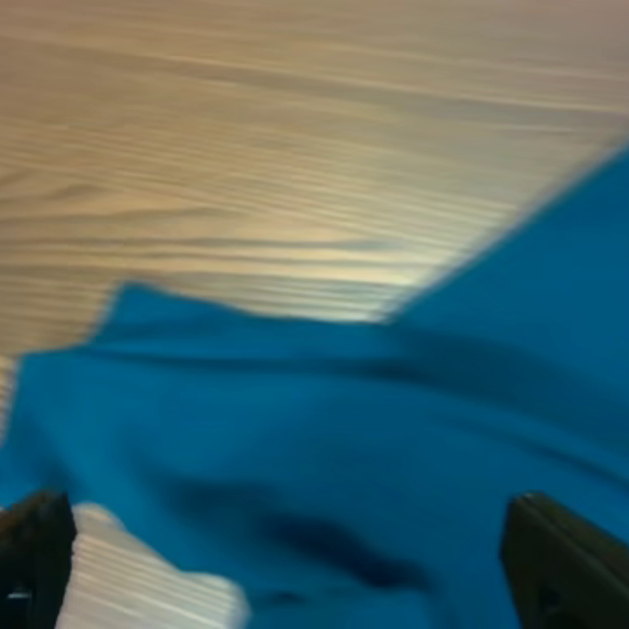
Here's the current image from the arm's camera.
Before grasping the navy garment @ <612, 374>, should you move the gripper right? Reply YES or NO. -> YES
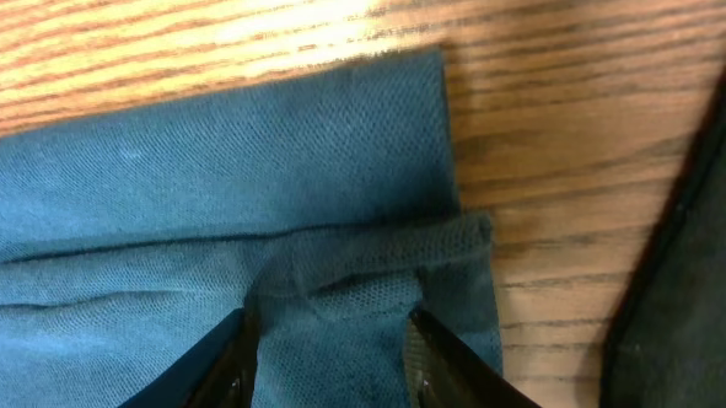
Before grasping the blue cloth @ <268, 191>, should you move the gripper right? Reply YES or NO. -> NO
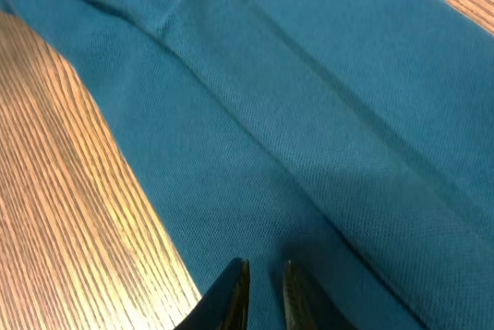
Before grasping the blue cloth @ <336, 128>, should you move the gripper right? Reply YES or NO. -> YES
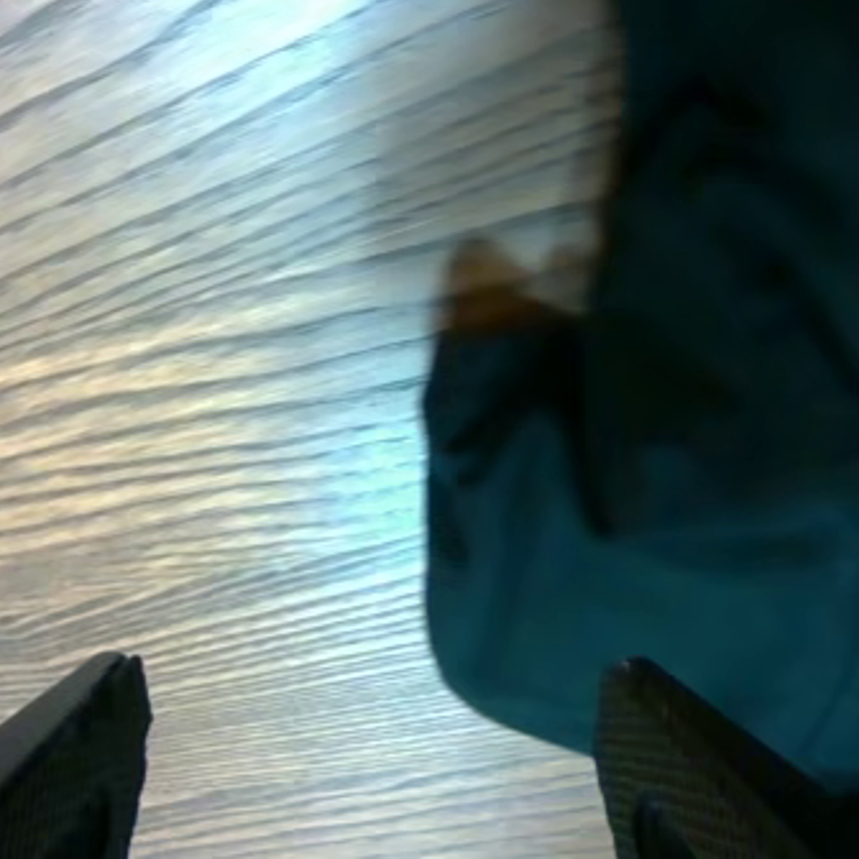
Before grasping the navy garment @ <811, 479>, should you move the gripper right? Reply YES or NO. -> YES
